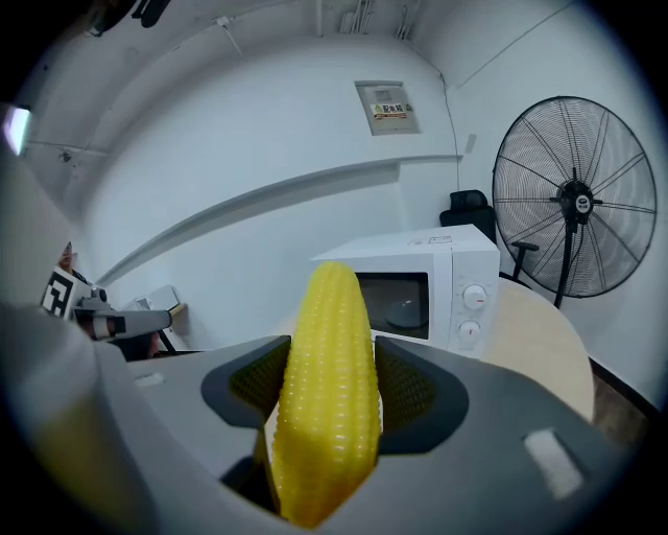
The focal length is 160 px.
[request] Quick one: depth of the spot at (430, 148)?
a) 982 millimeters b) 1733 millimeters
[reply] a
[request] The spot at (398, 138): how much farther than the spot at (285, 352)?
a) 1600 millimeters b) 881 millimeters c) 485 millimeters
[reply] b
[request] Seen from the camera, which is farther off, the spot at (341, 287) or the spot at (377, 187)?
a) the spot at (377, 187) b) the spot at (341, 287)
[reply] a
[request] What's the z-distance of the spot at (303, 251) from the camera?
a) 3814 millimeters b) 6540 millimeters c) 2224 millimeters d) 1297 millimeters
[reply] d
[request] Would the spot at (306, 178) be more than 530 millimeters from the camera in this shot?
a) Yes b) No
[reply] a
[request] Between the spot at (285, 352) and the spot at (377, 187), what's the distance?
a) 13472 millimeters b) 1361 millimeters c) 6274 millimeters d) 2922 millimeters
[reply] b
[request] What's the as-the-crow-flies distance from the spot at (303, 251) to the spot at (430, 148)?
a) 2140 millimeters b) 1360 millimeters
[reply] b
